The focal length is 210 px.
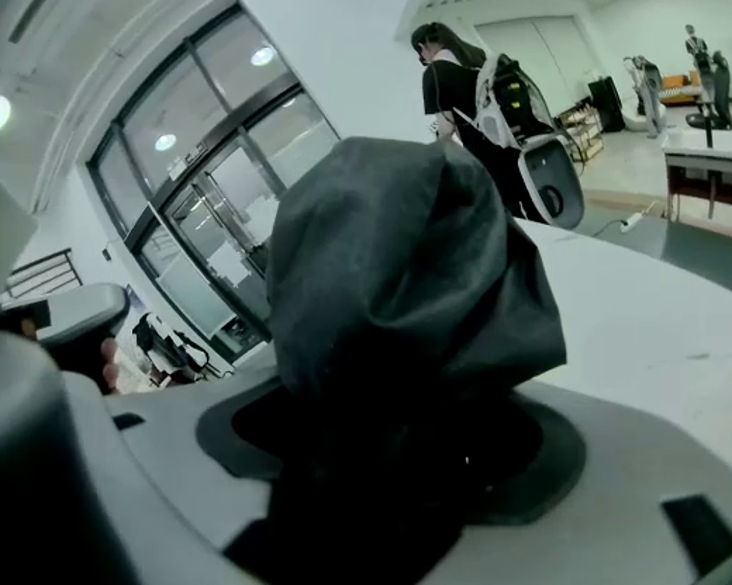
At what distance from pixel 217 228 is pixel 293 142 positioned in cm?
149.6

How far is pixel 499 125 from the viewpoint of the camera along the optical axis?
0.58 metres

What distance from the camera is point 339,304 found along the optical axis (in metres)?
0.08

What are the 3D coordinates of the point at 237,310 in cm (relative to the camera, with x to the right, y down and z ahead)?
(-188.5, 29.0, 293.8)

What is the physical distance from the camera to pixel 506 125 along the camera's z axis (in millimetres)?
569

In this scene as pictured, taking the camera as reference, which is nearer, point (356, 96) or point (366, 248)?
point (366, 248)

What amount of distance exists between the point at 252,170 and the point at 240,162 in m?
0.21

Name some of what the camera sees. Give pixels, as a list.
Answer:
- folded black umbrella (404, 287)

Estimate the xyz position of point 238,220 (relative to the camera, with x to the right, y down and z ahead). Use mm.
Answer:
(-1678, -895, 2485)

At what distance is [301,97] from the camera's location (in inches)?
76.30

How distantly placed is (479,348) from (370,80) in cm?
277.3

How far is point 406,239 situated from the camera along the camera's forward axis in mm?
78

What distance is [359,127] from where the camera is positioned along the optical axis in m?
1.89

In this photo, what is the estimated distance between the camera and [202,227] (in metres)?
2.46

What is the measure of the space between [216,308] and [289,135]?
2.70 meters

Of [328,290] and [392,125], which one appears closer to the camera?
[328,290]

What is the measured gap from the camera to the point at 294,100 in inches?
76.63

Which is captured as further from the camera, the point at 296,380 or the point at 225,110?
the point at 225,110
